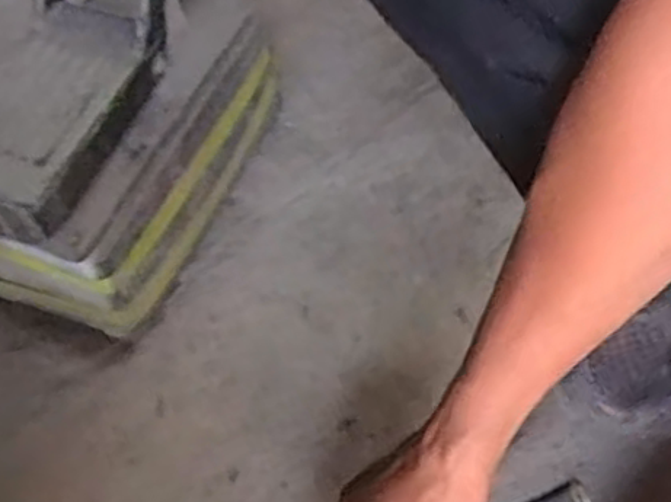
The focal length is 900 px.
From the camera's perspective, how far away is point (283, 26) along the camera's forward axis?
0.84 metres

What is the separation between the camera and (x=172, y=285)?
0.67 metres

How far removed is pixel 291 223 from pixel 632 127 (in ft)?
1.32

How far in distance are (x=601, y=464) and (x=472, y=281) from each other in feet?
0.55

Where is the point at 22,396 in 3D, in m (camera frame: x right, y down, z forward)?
(-0.219, 0.103, 0.642)

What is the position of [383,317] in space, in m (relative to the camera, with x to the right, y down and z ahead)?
(0.036, 0.050, 0.666)

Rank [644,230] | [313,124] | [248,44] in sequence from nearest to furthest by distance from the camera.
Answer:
[644,230] → [248,44] → [313,124]

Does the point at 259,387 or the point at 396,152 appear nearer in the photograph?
the point at 259,387

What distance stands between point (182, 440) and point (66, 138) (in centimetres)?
21.1

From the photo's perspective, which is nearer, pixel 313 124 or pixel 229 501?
pixel 229 501

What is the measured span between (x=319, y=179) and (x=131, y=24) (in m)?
0.19

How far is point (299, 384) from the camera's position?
2.085 feet

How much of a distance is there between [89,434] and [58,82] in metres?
0.23

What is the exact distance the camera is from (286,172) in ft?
2.42

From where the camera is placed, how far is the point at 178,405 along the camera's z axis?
24.75 inches

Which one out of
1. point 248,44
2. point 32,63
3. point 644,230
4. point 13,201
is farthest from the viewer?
point 248,44

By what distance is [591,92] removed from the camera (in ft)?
1.14

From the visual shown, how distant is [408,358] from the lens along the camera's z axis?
64.1 cm

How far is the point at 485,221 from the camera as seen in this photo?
0.70 meters

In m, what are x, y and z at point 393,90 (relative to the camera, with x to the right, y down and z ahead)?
(0.050, -0.134, 0.779)

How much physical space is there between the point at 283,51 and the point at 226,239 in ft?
0.69

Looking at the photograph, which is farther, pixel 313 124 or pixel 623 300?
pixel 313 124

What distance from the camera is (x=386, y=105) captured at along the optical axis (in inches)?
30.29
